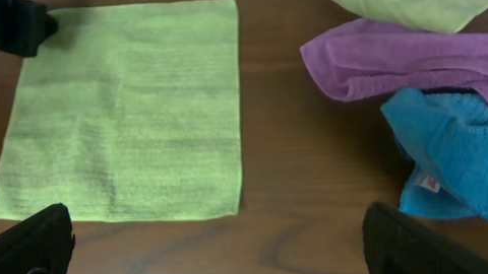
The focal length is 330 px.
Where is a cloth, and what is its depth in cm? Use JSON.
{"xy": [121, 144], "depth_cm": 39.9}
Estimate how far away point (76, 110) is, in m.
0.43
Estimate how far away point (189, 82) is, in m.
0.42
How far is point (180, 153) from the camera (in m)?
0.39
